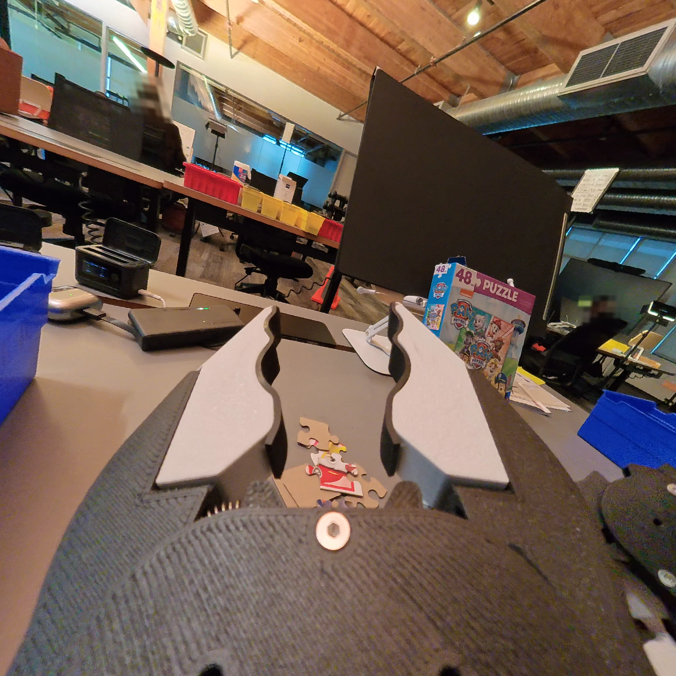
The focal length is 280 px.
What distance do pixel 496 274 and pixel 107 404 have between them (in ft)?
1.86

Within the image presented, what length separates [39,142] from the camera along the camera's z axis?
1.12 meters

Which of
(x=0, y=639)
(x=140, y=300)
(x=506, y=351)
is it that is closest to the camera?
(x=0, y=639)

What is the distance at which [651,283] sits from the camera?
4668mm

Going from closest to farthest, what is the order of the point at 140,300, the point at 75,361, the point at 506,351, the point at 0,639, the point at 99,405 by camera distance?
the point at 0,639
the point at 99,405
the point at 75,361
the point at 140,300
the point at 506,351

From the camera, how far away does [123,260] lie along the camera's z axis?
39.2 cm

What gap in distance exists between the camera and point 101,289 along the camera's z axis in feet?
1.27

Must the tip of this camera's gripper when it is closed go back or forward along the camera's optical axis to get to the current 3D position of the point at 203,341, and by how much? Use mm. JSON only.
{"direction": "forward", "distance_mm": 211}

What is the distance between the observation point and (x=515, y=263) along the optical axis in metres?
0.52

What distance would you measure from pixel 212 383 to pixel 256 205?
1.67m

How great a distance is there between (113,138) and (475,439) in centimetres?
255.0

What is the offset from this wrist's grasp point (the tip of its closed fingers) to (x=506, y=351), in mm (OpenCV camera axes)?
(262, 36, 289)

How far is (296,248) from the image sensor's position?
5.809 ft

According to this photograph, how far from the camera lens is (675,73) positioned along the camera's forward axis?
200.5 centimetres

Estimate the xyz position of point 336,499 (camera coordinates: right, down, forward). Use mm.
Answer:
(-1, 137, 240)

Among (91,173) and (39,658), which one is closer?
(39,658)

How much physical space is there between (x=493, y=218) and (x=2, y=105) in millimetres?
2270

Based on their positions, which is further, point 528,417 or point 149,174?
point 149,174

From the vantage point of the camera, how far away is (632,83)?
216.9 cm

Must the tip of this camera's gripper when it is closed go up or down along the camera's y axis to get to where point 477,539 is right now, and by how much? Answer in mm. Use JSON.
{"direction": "down", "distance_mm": 49}

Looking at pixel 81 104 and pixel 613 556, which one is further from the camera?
pixel 81 104

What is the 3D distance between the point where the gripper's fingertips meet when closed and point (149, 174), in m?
1.77

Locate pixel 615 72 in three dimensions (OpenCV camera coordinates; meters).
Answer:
(2.181, -2.084, 2.225)

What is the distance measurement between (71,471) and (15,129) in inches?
65.88

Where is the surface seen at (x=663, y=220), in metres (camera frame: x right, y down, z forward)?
(5.628, -2.024, 4.904)

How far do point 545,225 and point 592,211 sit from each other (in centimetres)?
232.3

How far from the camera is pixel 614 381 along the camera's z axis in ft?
13.32
